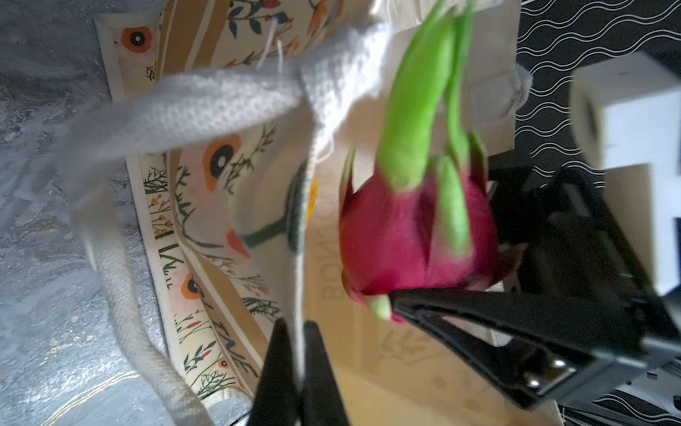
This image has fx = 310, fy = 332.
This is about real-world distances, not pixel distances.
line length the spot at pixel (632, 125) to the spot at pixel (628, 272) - 5.5 centimeters
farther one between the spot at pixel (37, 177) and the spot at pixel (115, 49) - The spot at pixel (115, 49)
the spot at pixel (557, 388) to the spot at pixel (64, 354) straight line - 32.2 centimeters
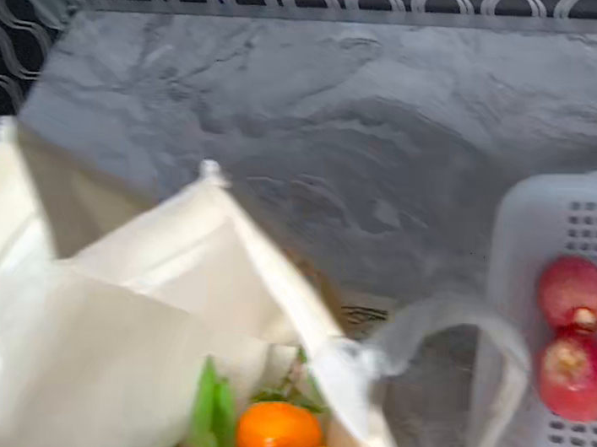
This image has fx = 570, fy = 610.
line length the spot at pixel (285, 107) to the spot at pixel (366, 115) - 9.2 centimeters
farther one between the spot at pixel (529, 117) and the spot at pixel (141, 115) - The spot at pixel (141, 115)
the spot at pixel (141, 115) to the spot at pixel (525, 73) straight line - 42.3 centimeters
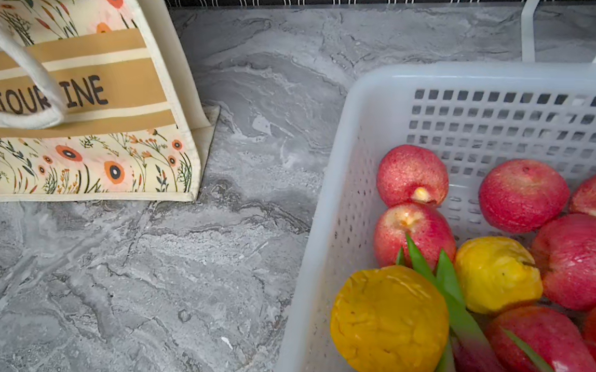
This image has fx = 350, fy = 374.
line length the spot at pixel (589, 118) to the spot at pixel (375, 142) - 14.9 centimeters
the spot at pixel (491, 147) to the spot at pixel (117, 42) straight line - 34.8 centimeters
